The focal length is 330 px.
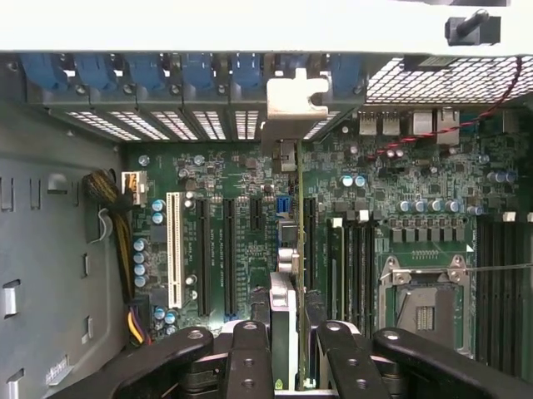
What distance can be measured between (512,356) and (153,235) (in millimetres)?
306

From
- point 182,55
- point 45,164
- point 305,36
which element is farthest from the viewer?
point 45,164

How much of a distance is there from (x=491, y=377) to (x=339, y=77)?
115 mm

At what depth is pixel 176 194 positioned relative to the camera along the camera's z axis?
238 millimetres

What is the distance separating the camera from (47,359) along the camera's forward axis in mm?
154

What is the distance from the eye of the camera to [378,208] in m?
0.259

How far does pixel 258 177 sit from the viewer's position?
254 mm

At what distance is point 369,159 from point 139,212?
177mm

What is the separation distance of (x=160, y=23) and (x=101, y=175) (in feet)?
0.364

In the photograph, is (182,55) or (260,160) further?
(260,160)

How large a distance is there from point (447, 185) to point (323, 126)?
0.131 meters

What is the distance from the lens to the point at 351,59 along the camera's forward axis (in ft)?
0.428

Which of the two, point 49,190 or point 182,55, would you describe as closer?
point 182,55

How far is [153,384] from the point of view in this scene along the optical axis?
8.5cm

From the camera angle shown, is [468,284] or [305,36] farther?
[468,284]

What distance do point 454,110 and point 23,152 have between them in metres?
0.259

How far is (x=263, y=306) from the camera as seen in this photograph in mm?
138

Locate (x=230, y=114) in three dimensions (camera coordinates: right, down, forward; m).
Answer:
(-0.018, -0.045, 0.166)

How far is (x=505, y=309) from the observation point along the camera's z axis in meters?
0.266

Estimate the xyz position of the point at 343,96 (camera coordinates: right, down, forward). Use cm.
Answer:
(3.5, -4.8, 14.7)

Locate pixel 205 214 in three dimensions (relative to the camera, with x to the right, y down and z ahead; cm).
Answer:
(-4.5, 0.8, 24.6)

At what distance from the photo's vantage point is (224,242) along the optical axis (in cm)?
25.2

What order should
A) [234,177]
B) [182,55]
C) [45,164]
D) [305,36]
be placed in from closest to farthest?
[305,36], [182,55], [45,164], [234,177]
